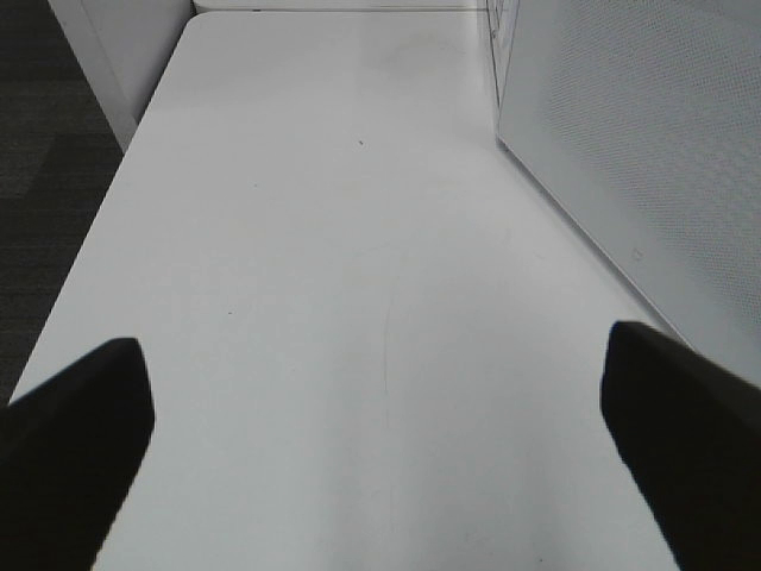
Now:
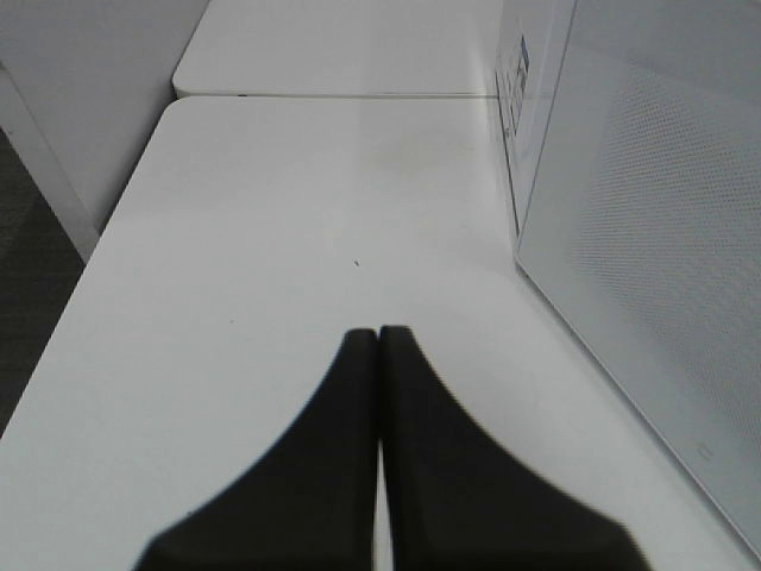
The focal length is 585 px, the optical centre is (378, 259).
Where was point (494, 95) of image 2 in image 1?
[483, 8]
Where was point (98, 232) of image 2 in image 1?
[136, 121]
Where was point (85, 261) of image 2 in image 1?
[123, 148]
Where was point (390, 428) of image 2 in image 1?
on the gripper
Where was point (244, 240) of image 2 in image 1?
[263, 125]
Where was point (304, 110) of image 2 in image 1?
[313, 22]
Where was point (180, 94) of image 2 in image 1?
[199, 10]
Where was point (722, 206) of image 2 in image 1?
[644, 38]
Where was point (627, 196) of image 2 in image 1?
[579, 50]
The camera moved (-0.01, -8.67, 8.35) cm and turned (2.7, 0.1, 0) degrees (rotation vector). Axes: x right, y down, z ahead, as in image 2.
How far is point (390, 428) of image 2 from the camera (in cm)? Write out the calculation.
In image 1: it moves with the camera, so can't triangulate
Depth ≈ 9.2 cm
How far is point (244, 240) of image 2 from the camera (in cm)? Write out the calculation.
In image 1: (263, 125)
Lens distortion: small
Without the rotation = (263, 125) rotated by (-2.7, -0.1, 0) degrees = (263, 154)
Disparity in y = 154 - 240 = -86 px
Pixels from centre = 154 - 259 = -105 px
Depth = (focal length * move down - pixels from centre * move ahead) / disparity = (585 * (-8.67) - (-105) * 8.35) / (-86) = (-5071.95 - (-876.75)) / (-86) = -4195.2 / (-86) = 48.8 cm
